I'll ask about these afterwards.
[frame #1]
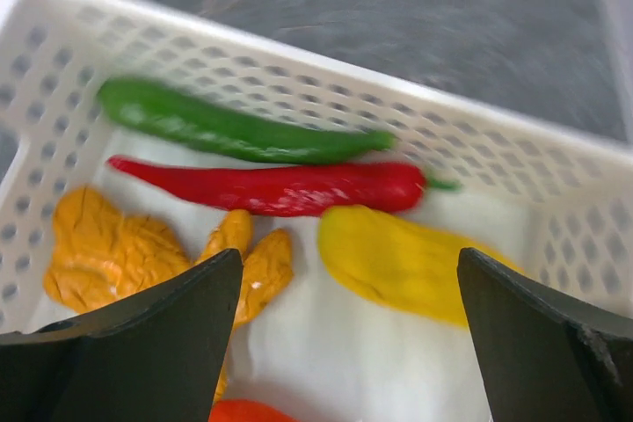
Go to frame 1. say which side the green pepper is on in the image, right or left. left
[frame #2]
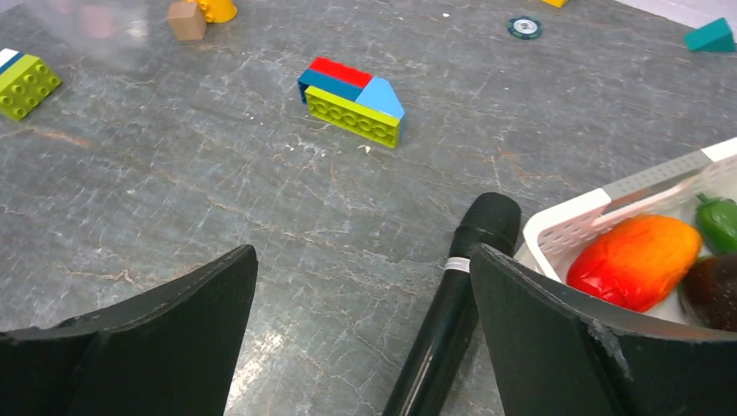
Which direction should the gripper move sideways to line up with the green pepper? right
